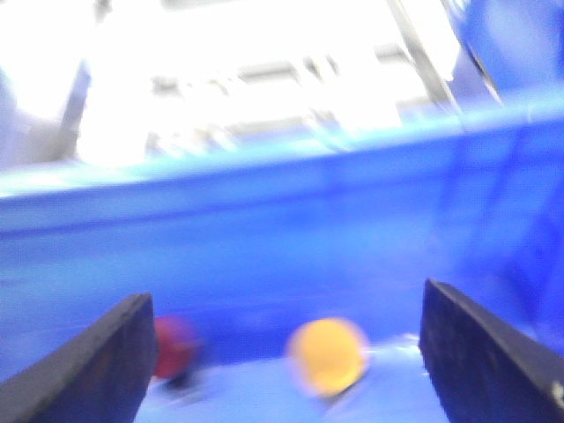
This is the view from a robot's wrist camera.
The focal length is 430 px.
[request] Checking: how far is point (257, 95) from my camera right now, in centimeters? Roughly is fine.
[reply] approximately 54 centimeters
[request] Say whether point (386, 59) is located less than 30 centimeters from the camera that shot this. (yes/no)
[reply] no
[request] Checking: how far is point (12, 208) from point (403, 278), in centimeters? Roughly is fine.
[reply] approximately 25 centimeters
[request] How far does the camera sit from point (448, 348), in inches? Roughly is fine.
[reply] approximately 4 inches
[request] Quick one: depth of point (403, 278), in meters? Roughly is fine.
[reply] approximately 0.32 meters
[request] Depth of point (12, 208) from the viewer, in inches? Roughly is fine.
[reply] approximately 9 inches
